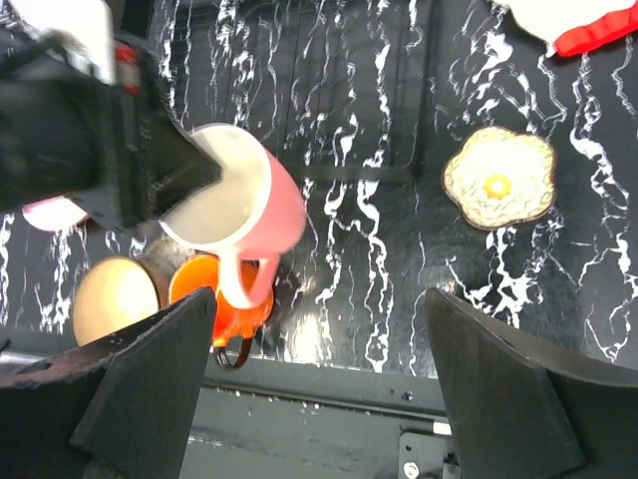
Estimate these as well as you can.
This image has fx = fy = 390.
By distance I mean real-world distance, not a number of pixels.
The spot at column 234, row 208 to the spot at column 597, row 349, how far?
34.7 centimeters

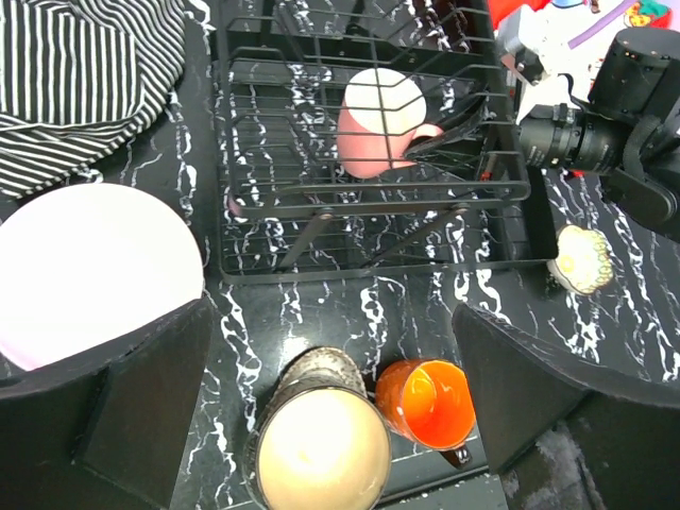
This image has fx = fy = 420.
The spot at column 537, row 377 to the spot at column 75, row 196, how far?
46.3 centimeters

